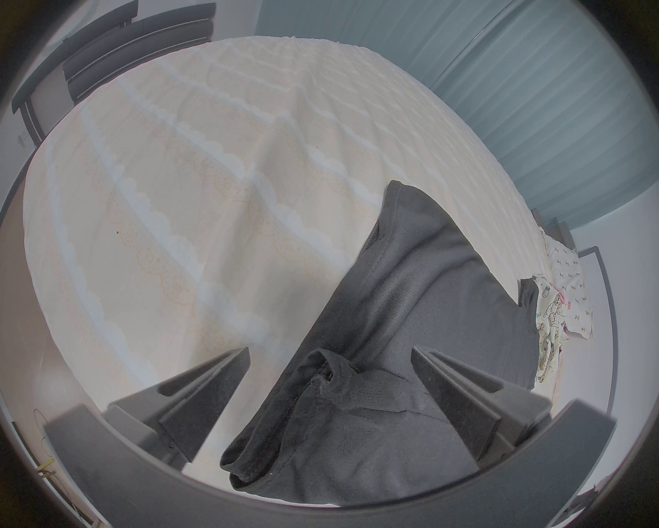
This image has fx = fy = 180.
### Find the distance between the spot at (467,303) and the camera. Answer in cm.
17.8 centimeters

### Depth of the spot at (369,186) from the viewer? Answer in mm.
173 millimeters

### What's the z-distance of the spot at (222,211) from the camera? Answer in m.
0.115 meters

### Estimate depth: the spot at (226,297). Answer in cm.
9.9 centimeters

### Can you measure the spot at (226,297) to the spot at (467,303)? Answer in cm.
24.4 centimeters

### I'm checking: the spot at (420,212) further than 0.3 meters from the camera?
no

